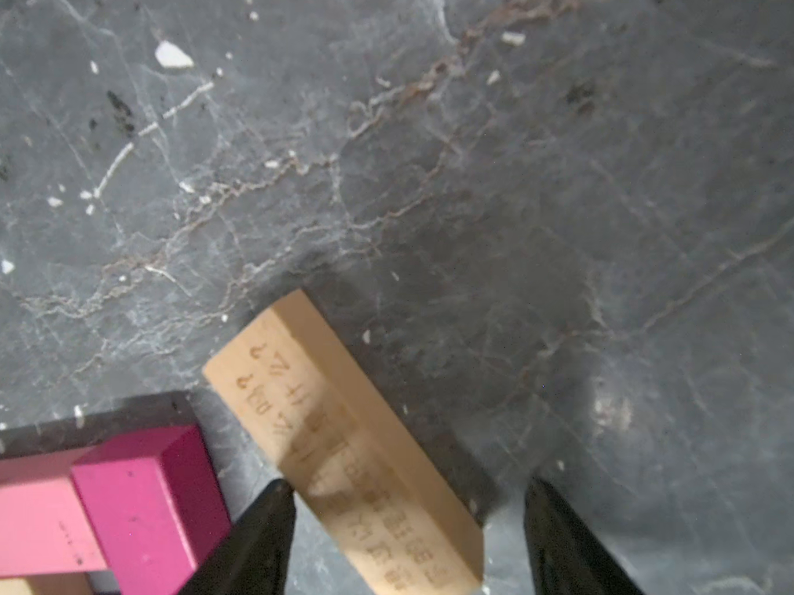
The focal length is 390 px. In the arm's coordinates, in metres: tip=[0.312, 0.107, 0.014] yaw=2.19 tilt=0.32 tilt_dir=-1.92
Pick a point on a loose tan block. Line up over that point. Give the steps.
Loose tan block: at (346, 439)
Going straight down, the gripper lands at: (416, 498)
Offset right in the picture ≈ -0.014 m
Offset up in the picture ≈ 0.018 m
Picture right, in the arm's axes = (cos(yaw), sin(yaw)) = (cos(2.19), sin(2.19)) = (-0.580, 0.814)
Picture up, in the arm's axes = (-sin(yaw), cos(yaw)) = (-0.814, -0.580)
Move = offset right × picture right + offset up × picture up = -0.014 × (-0.580, 0.814) + 0.018 × (-0.814, -0.580) = (-0.007, -0.022) m
Target = tip + move = (0.312, 0.107) + (-0.007, -0.022) = (0.305, 0.085) m
Length of the move = √((-0.007)² + (-0.022)²) = 0.023 m
Lined up before the move (within 0.02 m)? 0.023 ≥ 0.02, so no
